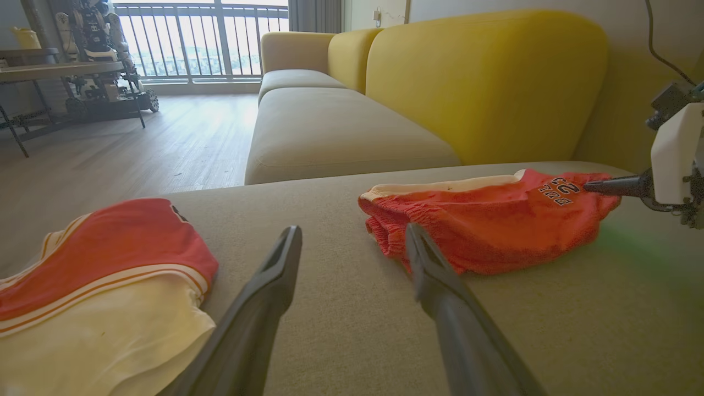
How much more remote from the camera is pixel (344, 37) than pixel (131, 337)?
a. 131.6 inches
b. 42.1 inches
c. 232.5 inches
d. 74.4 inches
d.
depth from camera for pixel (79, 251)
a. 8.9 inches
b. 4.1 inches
a.
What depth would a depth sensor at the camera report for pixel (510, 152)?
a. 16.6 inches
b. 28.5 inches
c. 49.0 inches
b.
